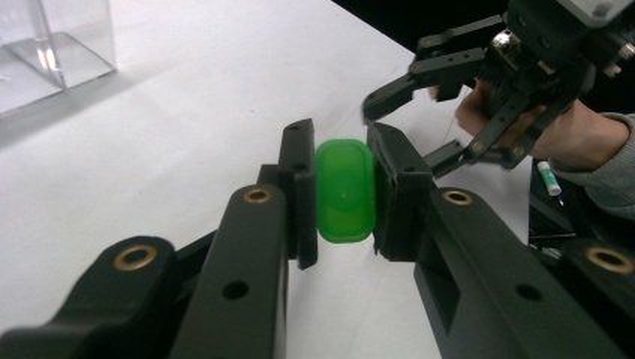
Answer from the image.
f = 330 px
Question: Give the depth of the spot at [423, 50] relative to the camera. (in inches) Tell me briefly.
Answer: The spot at [423, 50] appears at a camera distance of 8.9in.

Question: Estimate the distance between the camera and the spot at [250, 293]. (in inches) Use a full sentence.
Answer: In camera coordinates, the spot at [250, 293] has a depth of 2.0in.

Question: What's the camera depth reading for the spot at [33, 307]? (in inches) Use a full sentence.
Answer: Seen from the camera, the spot at [33, 307] lies at a depth of 5.7in.

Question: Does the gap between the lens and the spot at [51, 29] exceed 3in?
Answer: Yes.

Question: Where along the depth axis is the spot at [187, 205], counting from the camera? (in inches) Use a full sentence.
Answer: The distance from the camera to the spot at [187, 205] is 7.7in.

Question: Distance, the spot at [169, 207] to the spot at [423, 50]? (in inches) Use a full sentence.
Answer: Taking depth into account, the spot at [169, 207] and the spot at [423, 50] are 7.8in apart.

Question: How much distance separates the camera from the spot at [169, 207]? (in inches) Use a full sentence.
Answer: Seen from the camera, the spot at [169, 207] lies at a depth of 7.6in.

